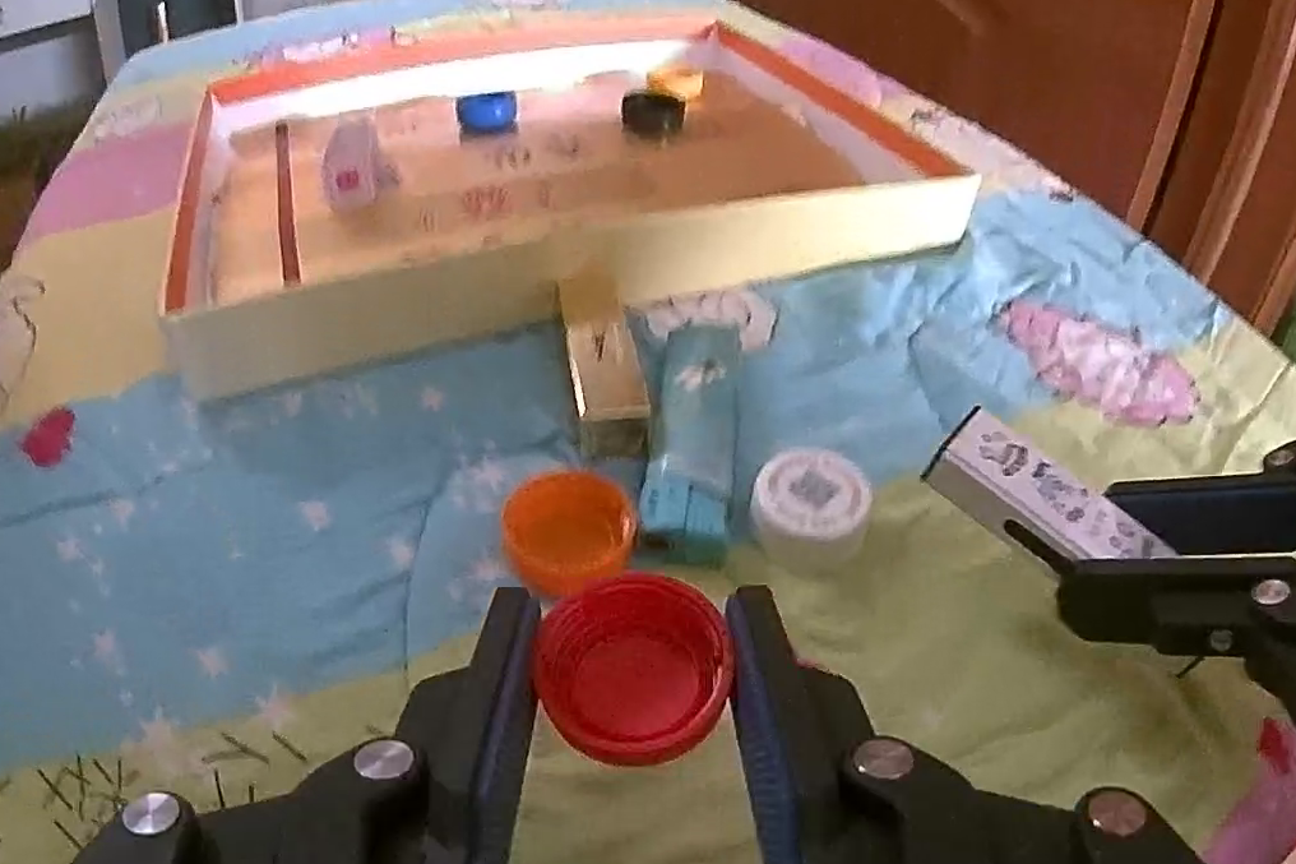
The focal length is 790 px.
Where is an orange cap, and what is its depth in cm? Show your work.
Pixel: (569, 531)
Edges: (505, 555), (630, 503)
Size in the image = sqrt((630 - 505)^2 + (555 - 503)^2) = 135 px
True size ≈ 3.2 cm
Depth = focal length * true size / size in the image = 790 * 3.2 / 135 = 18.7 cm
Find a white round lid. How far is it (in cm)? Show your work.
Pixel: (811, 506)
Edges: (752, 497), (868, 524)
Size in the image = sqrt((868 - 752)^2 + (524 - 497)^2) = 119 px
True size ≈ 2.9 cm
Depth = focal length * true size / size in the image = 790 * 2.9 / 119 = 19.3 cm
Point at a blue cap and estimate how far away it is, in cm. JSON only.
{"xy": [486, 112], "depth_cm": 35.0}
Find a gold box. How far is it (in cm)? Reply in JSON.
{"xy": [603, 372], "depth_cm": 20.9}
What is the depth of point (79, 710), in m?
0.13
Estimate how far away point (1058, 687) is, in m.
0.16
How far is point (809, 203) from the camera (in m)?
0.26
